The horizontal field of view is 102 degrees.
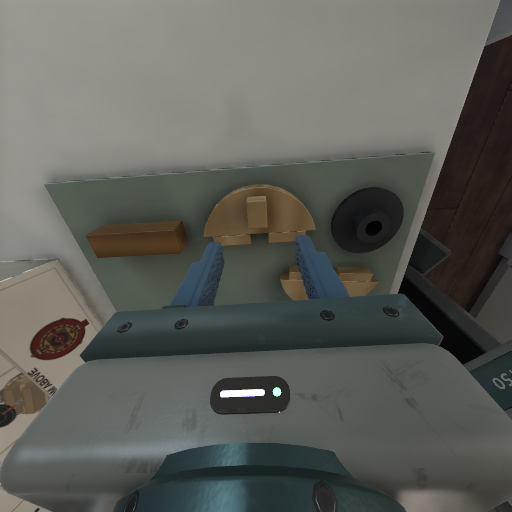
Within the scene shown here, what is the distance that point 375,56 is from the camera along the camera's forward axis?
0.179 metres

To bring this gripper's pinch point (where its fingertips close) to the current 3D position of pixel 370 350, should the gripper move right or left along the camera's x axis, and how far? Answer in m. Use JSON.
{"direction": "right", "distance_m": 0.029}

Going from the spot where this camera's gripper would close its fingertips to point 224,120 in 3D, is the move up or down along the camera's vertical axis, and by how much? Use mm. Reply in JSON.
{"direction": "up", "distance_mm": 129}

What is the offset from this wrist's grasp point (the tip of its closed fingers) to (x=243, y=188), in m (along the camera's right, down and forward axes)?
(-0.015, -0.066, 0.052)

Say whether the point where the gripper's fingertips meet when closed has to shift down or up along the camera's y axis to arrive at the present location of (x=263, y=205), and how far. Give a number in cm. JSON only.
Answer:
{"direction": "up", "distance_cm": 4.5}

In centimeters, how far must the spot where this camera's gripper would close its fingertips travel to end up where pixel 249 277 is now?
13.0

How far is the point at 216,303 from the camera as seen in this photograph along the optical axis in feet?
1.028

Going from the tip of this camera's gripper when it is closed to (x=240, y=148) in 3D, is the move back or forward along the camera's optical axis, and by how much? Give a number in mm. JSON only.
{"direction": "forward", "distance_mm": 52}

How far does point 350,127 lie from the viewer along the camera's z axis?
20.5 cm

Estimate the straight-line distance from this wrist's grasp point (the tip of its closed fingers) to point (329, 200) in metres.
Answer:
0.122

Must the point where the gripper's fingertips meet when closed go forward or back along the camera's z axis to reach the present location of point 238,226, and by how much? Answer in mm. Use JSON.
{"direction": "forward", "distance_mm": 69}

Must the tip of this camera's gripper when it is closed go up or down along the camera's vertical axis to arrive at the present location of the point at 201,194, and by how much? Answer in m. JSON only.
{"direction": "up", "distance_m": 0.064}

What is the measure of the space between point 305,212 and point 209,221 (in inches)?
4.21

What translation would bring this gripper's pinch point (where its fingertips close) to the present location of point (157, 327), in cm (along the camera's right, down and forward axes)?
(-3.7, 3.0, -9.2)

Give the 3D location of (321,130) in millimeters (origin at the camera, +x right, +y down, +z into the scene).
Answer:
(66, -127, 207)

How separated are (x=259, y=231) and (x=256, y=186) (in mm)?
50

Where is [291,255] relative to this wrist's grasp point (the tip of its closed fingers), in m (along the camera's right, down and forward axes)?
(0.045, 0.004, 0.106)

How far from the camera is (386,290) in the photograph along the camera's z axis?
298 millimetres

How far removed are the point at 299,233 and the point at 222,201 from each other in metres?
0.094

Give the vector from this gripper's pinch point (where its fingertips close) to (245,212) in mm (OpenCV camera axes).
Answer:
(-14, -43, 61)
